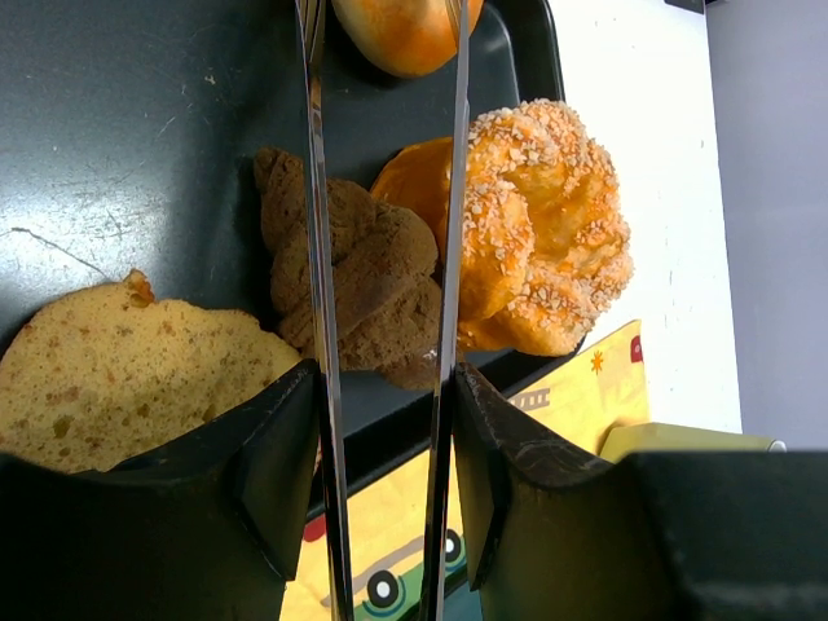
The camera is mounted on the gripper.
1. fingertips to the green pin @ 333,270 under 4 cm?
I'd need a view that shows the green pin, and this one doesn't.
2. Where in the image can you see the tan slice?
124,375
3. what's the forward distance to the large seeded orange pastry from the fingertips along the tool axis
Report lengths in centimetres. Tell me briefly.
Close to 10.9 cm.
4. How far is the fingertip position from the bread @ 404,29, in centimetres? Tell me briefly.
15.3 cm away.
